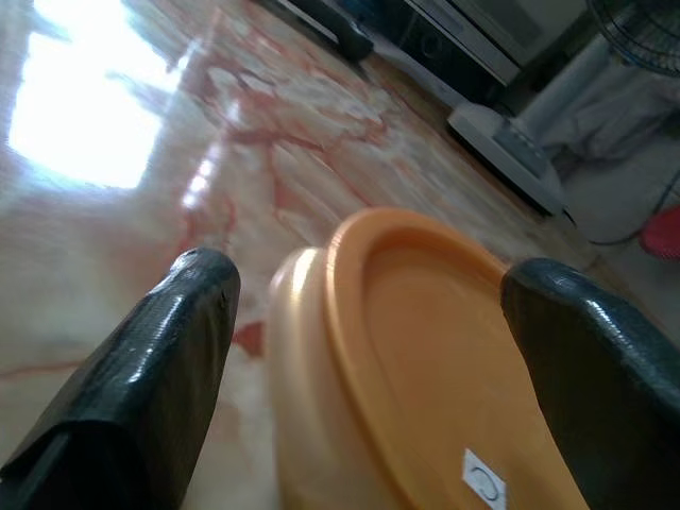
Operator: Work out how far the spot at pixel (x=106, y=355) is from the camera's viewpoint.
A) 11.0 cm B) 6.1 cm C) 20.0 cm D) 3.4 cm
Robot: B)
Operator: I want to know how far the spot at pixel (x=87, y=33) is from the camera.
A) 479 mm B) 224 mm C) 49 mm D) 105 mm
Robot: B)
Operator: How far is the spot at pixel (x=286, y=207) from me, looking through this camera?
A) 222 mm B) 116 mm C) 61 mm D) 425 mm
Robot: A)
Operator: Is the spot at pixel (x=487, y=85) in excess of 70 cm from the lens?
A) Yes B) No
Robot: A)
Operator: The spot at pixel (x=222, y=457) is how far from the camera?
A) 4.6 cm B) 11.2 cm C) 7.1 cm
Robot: B)
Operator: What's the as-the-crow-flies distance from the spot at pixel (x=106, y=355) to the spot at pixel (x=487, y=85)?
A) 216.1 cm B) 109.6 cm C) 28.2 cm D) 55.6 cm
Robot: B)
